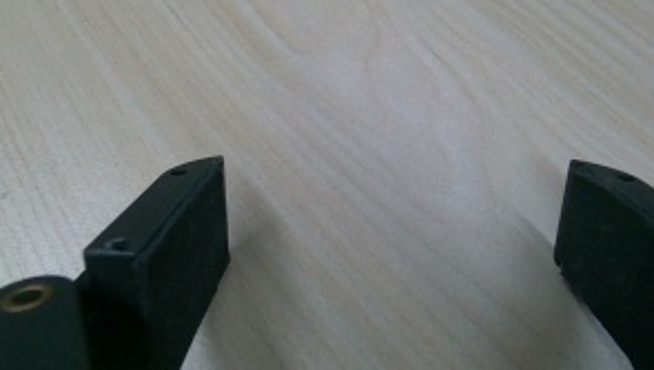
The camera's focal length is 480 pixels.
From the look of it, the surface at [342, 80] is 126mm from the camera.
A string stretched from the surface at [63, 58] to the surface at [409, 147] would measure 97mm.
From the viewpoint of this photo, the surface at [409, 147] is 116mm away.
